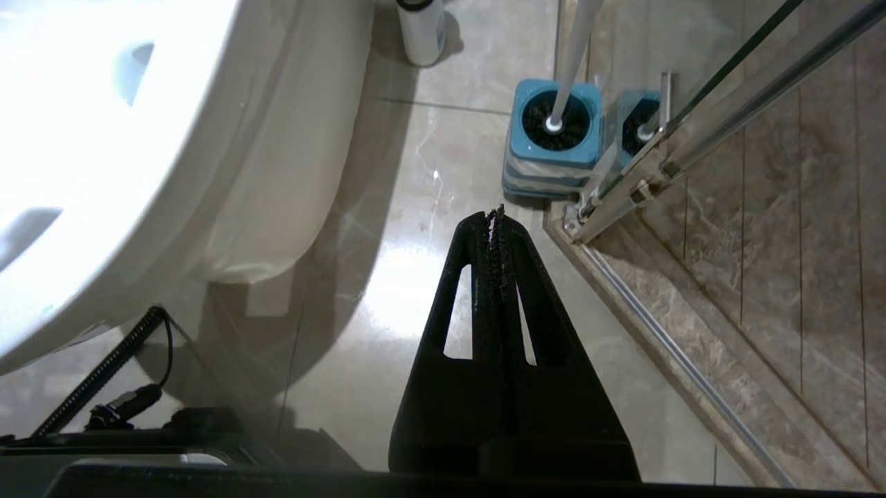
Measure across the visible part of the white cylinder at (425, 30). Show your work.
Actual span ≈ 6.8 cm
Endpoints: (402, 33), (445, 29)
Apparent span = √((445 − 402)² + (33 − 29)²) = 43 px
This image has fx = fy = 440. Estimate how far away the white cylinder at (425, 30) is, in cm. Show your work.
Depth = focal length × actual span / apparent span = 440 × 6.8 / 43 = 69.6 cm
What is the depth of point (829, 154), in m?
0.649
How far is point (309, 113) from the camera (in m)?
0.555
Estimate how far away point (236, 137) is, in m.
0.334
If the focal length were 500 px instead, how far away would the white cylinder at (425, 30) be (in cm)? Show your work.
Depth = focal length × actual span / apparent span = 500 × 6.8 / 43 = 79.1 cm
